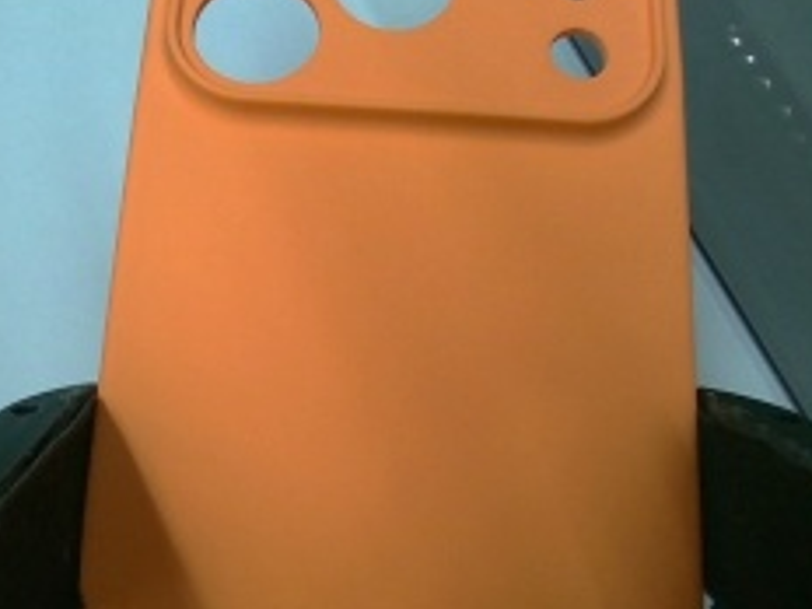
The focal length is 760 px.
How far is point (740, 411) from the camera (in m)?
0.079
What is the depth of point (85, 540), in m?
0.080
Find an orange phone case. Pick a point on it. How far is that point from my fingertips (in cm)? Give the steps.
Where the fingertips would meet: pixel (374, 415), depth: about 11.2 cm
Orange phone case: pixel (393, 561), depth: about 7.7 cm
Ahead = object depth - fingertip depth = 7.7 - 11.2 = -3.5 cm
Right of the fingertips: about -0.1 cm
Down from the fingertips: about 1.3 cm
Total distance = sqrt(ahead^2 + right^2 + down^2) = sqrt((-3.5)^2 + (-0.1)^2 + 1.3^2) = 3.7 cm
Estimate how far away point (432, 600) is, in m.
0.077
